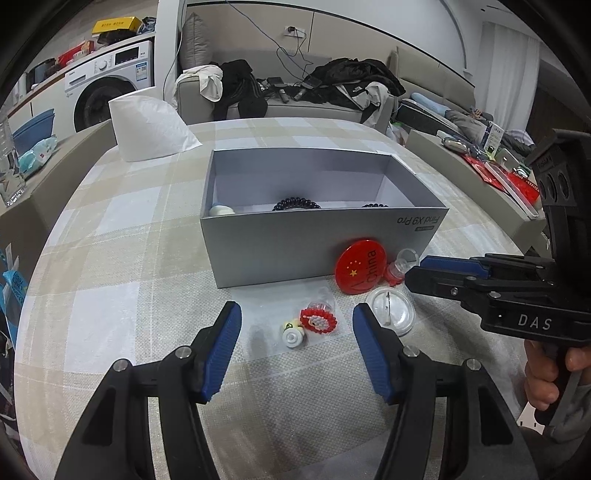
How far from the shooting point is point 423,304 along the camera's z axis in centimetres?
16.3

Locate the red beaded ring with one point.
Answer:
[318, 322]

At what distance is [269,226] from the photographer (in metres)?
0.123

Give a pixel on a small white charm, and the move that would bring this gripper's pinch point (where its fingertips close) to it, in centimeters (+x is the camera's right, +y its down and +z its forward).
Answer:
(293, 335), offset (-0.1, 1.6, 0.0)

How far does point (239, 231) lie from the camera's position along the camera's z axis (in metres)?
0.120

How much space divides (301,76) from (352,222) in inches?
67.24

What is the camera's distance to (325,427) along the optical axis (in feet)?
0.322

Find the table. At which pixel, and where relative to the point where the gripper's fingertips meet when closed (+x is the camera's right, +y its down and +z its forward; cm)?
(111,295), offset (-14.4, 0.0, 0.3)

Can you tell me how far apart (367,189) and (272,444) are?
24.8 centimetres

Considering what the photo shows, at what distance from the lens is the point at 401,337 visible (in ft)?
0.465

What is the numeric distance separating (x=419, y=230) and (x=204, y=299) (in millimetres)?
171

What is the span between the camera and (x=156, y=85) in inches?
33.11

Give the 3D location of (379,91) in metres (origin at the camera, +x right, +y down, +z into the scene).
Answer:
(0.528, -0.997, 1.086)

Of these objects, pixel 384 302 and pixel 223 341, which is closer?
pixel 223 341

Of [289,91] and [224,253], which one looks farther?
[289,91]

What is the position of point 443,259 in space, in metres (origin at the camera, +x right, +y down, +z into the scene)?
(0.117, 0.006, 0.152)

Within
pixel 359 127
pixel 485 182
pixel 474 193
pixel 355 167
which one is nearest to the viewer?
pixel 355 167

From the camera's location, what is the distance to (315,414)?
104 millimetres

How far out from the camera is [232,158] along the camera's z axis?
178 millimetres

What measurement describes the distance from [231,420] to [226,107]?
3.989 feet
